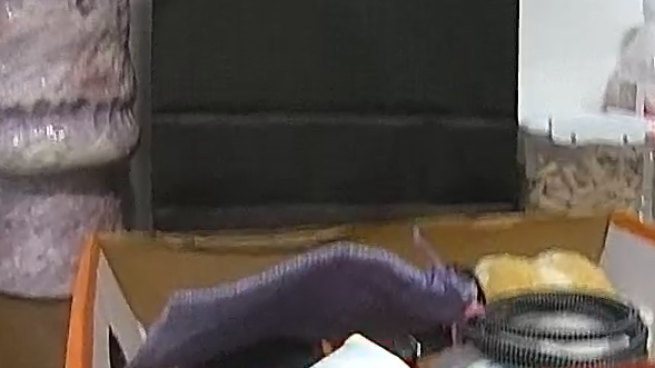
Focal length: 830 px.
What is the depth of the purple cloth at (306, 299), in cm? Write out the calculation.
Real size ≈ 13.2 cm
Edges: (151, 327), (461, 272)
Size in the image = sqrt((461 - 151)^2 + (327 - 272)^2) = 315 px
Distance from the camera = focal length * real size / size in the image = 830 * 13.2 / 315 = 34.8 cm
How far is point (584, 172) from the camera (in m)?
0.605
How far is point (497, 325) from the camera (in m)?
0.365
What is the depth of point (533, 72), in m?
0.695
